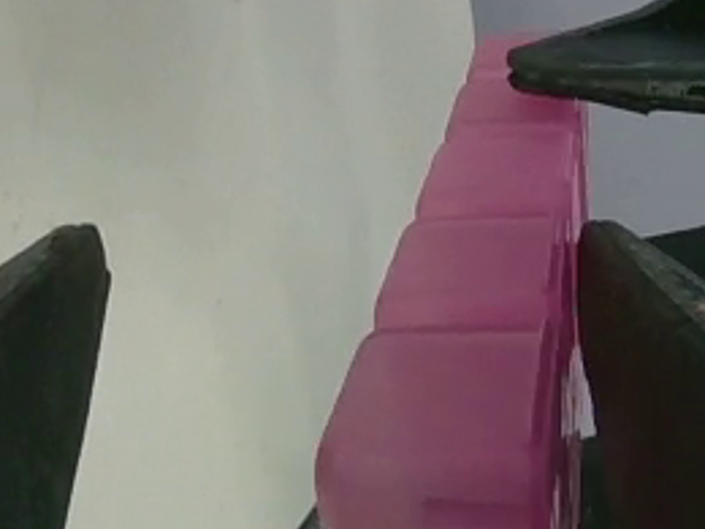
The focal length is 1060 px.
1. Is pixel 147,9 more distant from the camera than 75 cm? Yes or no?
no
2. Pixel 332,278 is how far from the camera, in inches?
The depth is 18.1 in.
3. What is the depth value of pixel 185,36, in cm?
Looks like 34.3 cm.
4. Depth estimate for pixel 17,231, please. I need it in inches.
10.6 in.
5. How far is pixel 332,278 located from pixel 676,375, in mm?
roughly 359 mm
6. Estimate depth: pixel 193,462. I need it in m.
It's roughly 0.354 m from the lens.
